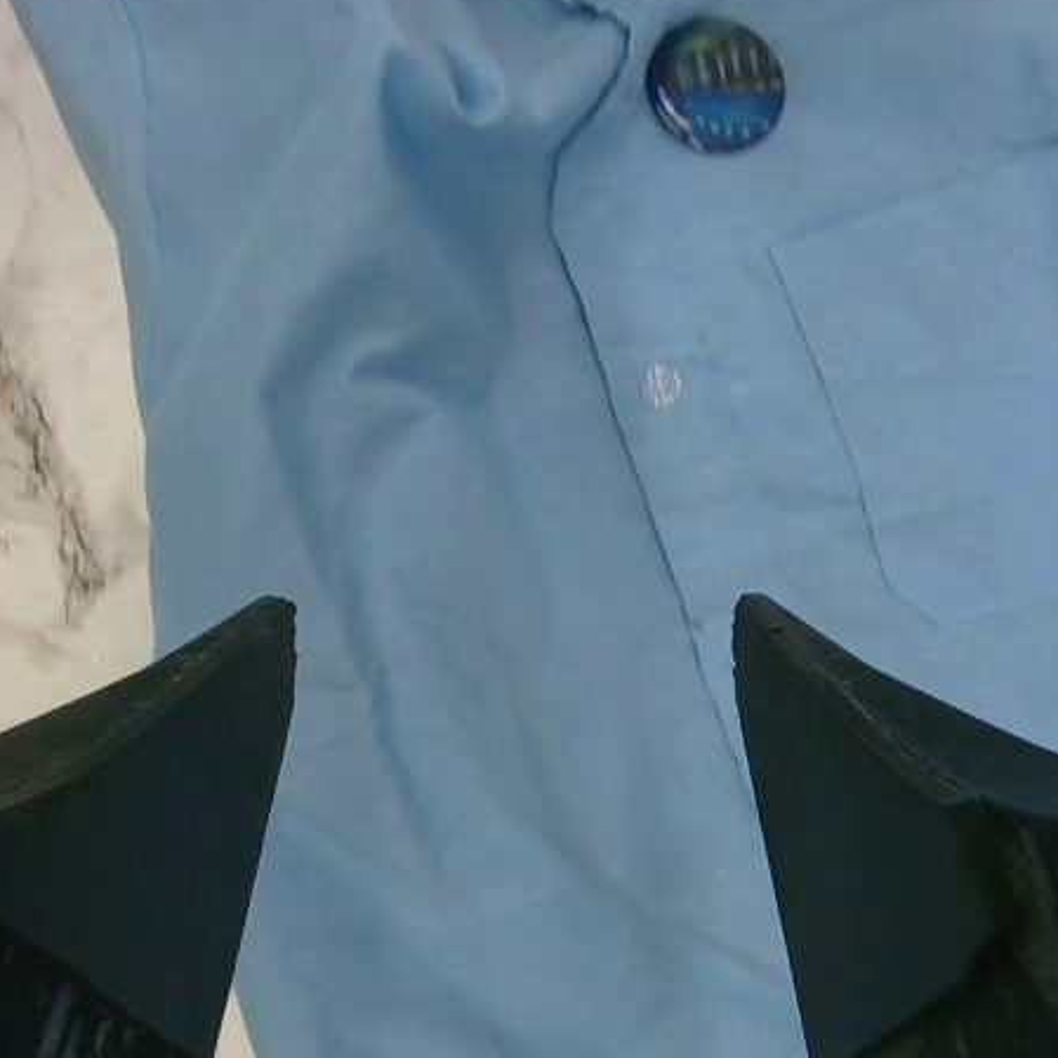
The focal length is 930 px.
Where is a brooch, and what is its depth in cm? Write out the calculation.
Location: (715, 83)
Edges: (715, 17), (715, 151)
Apparent size = 151 - 17 = 134 px
Physical size: about 4.2 cm
Depth = focal length * physical size / apparent size = 930 * 4.2 / 134 = 29.1 cm
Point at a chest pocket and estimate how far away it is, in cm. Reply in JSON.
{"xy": [1014, 375], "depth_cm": 26.7}
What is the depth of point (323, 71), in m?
0.188
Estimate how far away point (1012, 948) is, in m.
0.060
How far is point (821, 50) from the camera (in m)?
0.285
